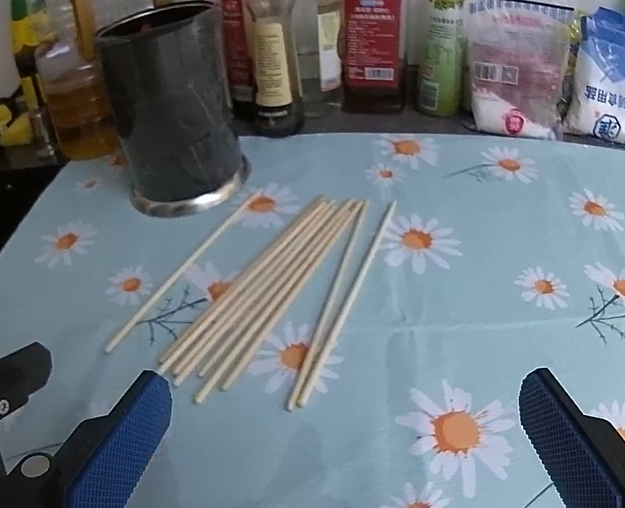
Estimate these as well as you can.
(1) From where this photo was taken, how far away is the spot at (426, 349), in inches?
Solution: Approximately 10.0 inches
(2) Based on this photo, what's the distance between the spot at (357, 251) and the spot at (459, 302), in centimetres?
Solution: Approximately 8.4 centimetres
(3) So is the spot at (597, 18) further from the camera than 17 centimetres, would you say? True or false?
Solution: True
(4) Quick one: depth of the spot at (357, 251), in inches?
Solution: Approximately 12.6 inches
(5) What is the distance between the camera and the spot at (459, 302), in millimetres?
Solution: Approximately 279 millimetres
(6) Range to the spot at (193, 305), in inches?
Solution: Approximately 11.5 inches
